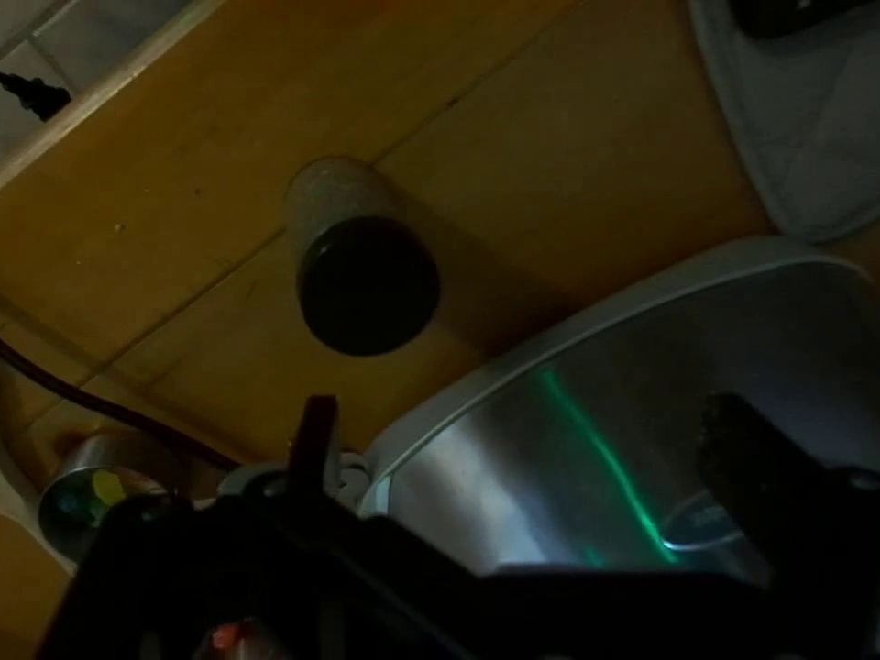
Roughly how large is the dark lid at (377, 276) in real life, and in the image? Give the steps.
Actual span ≈ 4.4 cm
Opposite edges: (314, 334), (417, 241)
Span in the image = √((417 − 314)² + (334 − 241)²) = 139 px
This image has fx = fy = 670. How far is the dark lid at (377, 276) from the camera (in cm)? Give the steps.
Depth = focal length × actual span / span in the image = 670 × 4.4 / 139 = 21.2 cm
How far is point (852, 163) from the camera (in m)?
0.311
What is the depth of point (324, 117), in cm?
27.2
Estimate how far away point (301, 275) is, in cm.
20.7
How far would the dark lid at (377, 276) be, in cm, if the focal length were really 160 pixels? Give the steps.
Depth = focal length × actual span / span in the image = 160 × 4.4 / 139 = 5.1 cm
